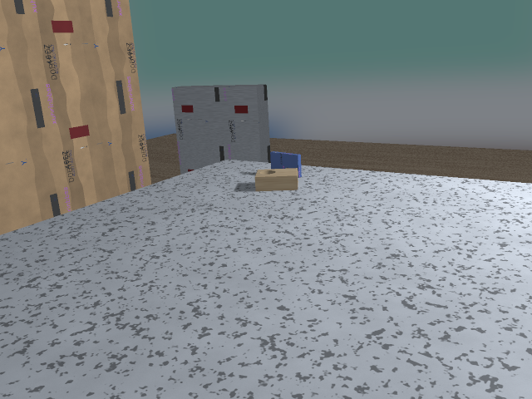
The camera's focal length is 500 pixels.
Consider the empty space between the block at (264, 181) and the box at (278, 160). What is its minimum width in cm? 2.8 centimetres.
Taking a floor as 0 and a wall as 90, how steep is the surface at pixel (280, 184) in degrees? 90 degrees.
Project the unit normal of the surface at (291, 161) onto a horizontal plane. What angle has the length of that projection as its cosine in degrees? 0 degrees.
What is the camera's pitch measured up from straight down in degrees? 74 degrees.
